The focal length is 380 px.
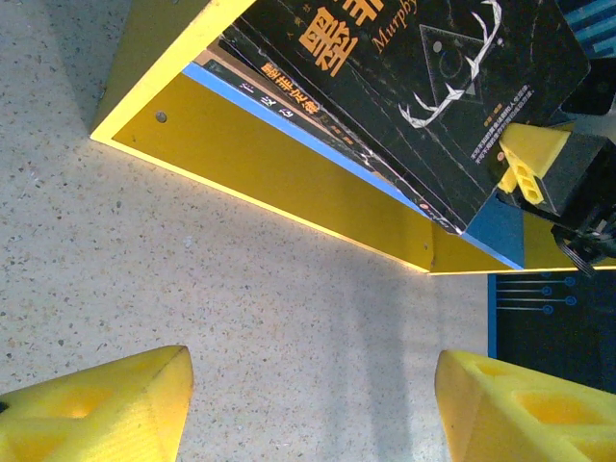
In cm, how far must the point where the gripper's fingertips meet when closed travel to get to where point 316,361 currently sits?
33.8

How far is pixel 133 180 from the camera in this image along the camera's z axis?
0.980ft

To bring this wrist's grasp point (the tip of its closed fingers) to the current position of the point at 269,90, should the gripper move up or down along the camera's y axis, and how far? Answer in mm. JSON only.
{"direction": "up", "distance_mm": 109}

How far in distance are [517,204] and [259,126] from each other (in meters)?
0.247

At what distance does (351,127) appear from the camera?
0.715ft

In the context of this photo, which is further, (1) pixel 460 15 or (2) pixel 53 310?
(2) pixel 53 310

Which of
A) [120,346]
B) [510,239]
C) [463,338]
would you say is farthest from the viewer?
[463,338]

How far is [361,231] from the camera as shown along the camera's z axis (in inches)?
18.72

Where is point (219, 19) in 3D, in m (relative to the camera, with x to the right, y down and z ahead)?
(-0.037, -0.088, 0.156)

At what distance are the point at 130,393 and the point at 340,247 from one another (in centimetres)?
40.0

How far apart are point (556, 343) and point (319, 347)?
21.70 inches

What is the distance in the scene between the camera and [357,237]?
470mm

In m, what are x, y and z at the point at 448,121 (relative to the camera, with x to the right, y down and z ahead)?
(0.089, -0.069, 0.237)

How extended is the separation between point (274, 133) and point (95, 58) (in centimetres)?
17.1

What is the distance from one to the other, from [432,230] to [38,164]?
0.522 m

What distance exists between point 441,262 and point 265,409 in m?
0.361

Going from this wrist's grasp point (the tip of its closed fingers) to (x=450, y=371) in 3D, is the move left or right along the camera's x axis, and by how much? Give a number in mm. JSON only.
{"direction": "right", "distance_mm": 31}

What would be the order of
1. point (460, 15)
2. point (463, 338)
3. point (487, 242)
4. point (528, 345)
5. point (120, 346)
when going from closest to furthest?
point (460, 15)
point (120, 346)
point (487, 242)
point (463, 338)
point (528, 345)

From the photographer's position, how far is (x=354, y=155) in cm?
25.1

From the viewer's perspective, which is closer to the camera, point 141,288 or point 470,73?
point 470,73

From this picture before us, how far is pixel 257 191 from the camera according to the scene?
370 millimetres

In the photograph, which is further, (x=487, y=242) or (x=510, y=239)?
(x=510, y=239)

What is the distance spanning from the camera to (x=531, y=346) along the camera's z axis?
2.407 ft

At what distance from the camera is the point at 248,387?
35.0 centimetres

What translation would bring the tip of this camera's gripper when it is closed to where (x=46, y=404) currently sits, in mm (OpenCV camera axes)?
(-47, -4, -28)

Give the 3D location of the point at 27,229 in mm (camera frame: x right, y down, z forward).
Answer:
(-187, -1, 247)

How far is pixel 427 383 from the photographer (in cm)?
56.3
